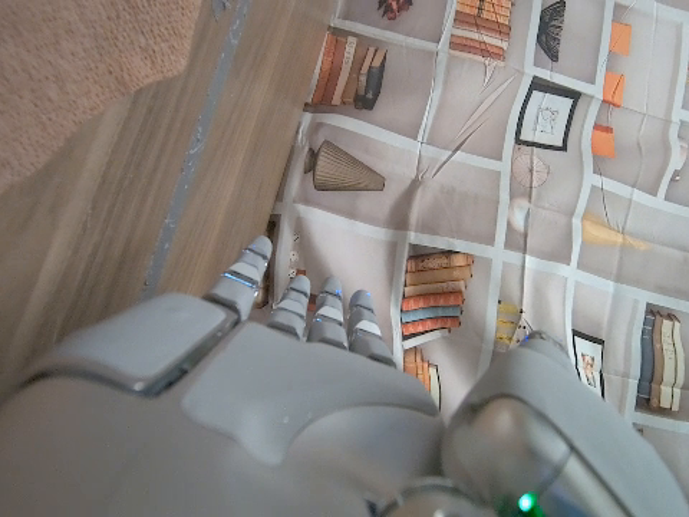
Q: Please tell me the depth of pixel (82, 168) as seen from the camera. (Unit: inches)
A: The range from the camera to pixel (82, 168) is 6.1 inches.
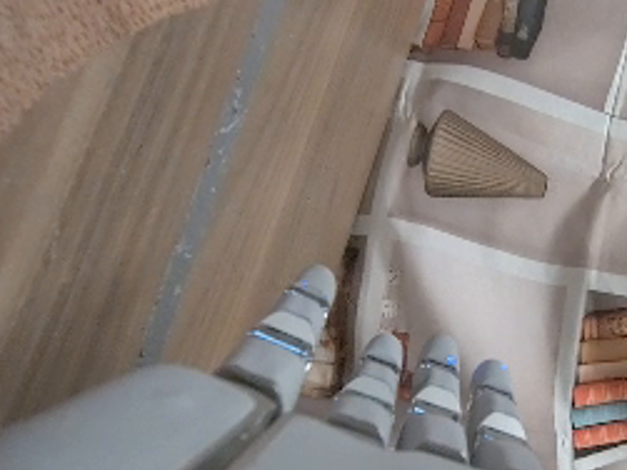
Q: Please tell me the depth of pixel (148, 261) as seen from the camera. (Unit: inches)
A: The range from the camera to pixel (148, 261) is 9.6 inches.
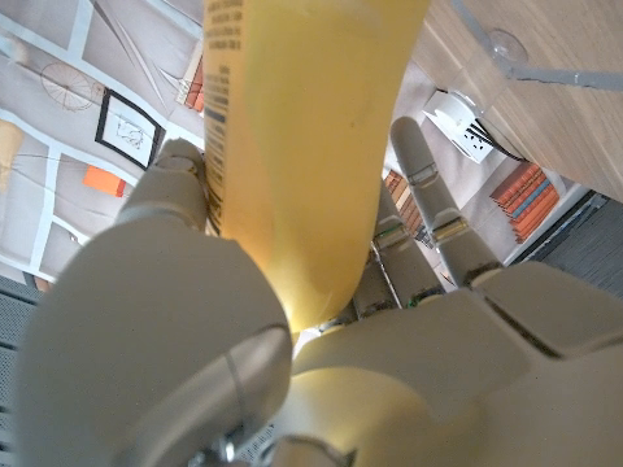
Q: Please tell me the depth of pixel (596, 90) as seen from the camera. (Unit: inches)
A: The range from the camera to pixel (596, 90) is 8.4 inches.
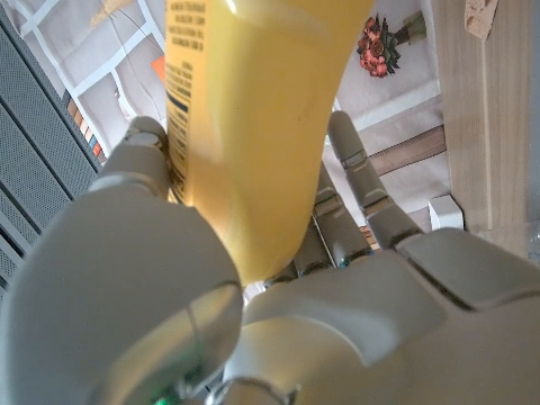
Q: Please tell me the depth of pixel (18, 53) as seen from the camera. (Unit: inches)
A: The range from the camera to pixel (18, 53) is 48.2 inches.
